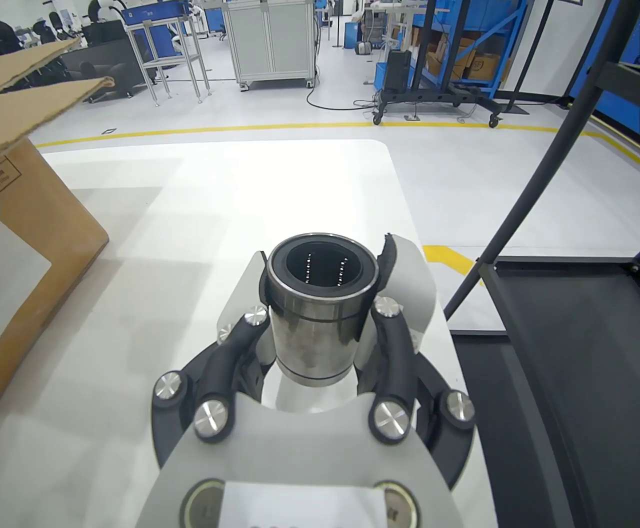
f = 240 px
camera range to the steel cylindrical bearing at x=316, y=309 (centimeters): 9
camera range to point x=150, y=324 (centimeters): 21
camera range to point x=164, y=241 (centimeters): 27
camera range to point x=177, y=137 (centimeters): 211
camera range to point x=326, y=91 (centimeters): 272
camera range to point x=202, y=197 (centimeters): 32
